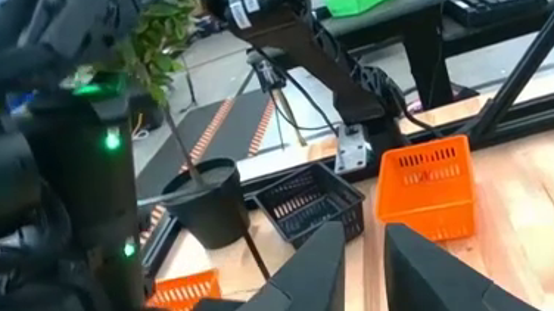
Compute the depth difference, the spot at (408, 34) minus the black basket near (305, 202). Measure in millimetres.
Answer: The spot at (408, 34) sits 277 mm further back.
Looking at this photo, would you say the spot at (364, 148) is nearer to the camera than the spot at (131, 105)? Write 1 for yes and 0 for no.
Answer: 0
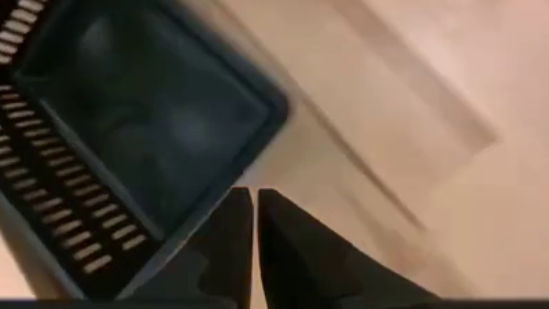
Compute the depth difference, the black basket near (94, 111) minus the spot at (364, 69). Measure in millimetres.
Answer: The black basket near (94, 111) sits 29 mm further back.
